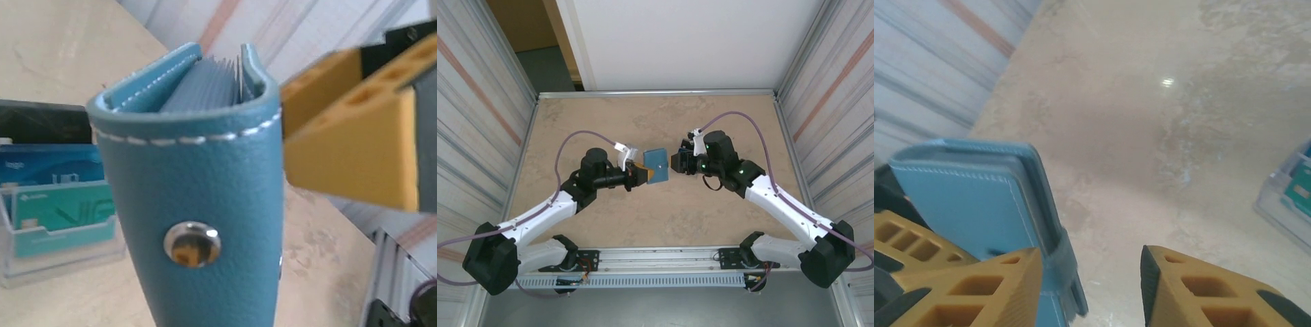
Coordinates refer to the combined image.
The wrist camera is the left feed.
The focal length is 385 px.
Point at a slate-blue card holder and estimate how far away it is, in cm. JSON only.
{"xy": [204, 203], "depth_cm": 4.3}
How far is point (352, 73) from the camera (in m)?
0.16
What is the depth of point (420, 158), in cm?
10.8
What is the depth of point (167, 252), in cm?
4.8
